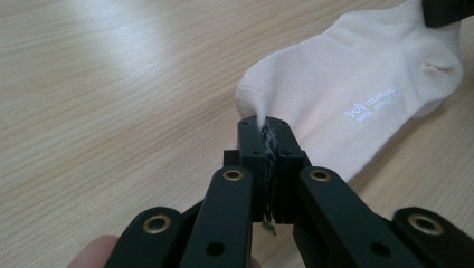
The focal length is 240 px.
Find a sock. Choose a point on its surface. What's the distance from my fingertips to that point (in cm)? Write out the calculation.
Where the fingertips would meet: pixel (259, 147), depth ~ 11.2 cm
Sock: pixel (365, 77), depth ~ 15.5 cm
Forward = object depth - fingertip depth = 15.5 - 11.2 = 4.3 cm
Right of the fingertips ~ 7.2 cm
Down from the fingertips ~ -4.3 cm
Total distance = sqrt(forward**2 + right**2 + down**2) = sqrt(4.3**2 + 7.2**2 + (-4.3)**2) = 9.4 cm
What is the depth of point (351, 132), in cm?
13.0
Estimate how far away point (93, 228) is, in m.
0.123
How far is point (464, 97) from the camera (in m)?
0.198
